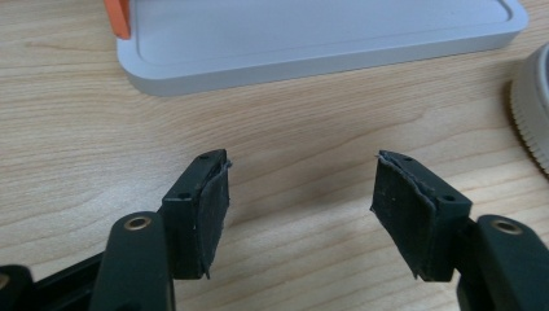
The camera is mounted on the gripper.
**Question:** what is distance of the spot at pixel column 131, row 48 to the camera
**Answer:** around 0.138m

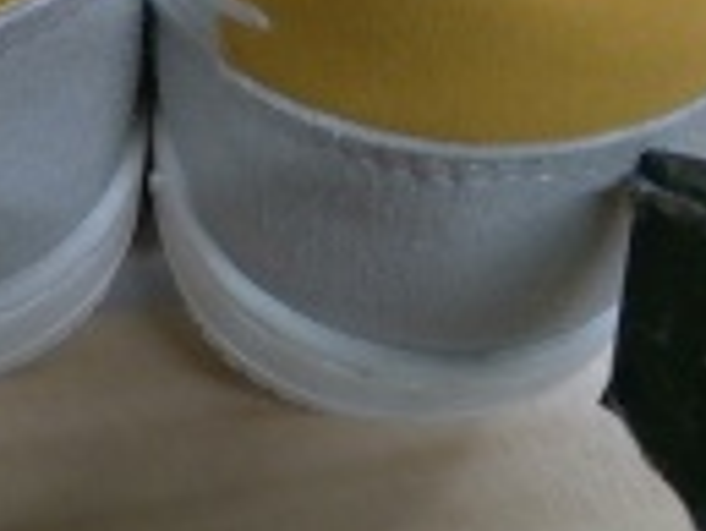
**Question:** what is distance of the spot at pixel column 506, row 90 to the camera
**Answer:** around 0.087m

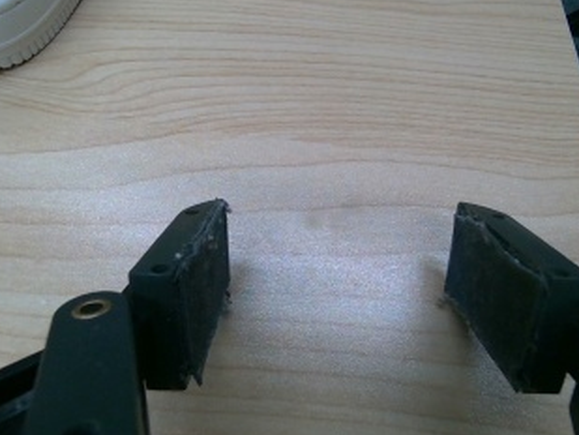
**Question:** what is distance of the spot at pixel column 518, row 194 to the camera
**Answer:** around 0.120m

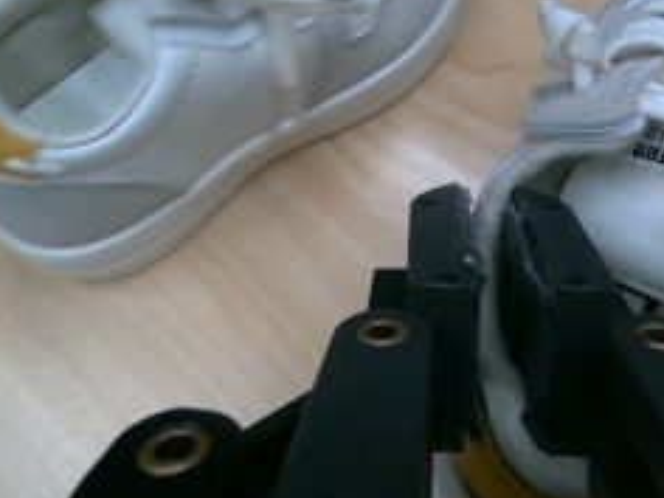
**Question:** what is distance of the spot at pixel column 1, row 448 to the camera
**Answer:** around 0.181m

